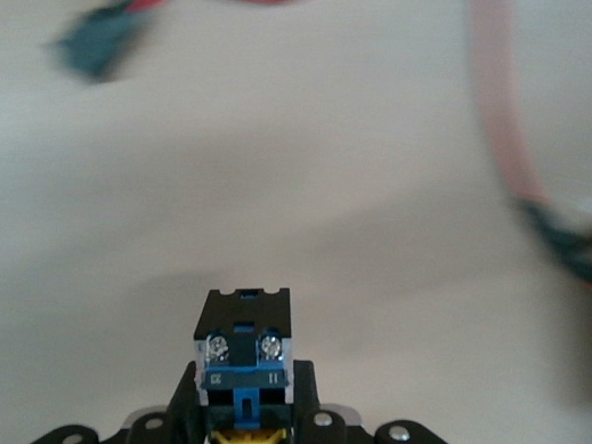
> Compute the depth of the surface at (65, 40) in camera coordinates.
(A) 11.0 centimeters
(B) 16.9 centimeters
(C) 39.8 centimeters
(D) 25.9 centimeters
(B) 16.9 centimeters
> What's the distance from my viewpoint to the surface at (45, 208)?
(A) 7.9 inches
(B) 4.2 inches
(A) 7.9 inches
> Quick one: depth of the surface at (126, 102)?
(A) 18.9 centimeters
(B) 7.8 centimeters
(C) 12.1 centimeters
(A) 18.9 centimeters
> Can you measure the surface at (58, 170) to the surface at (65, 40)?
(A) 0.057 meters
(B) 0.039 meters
(A) 0.057 meters
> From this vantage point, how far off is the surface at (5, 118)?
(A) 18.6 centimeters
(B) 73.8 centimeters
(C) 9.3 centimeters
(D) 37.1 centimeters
(A) 18.6 centimeters
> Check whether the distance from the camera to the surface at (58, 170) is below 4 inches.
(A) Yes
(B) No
(B) No
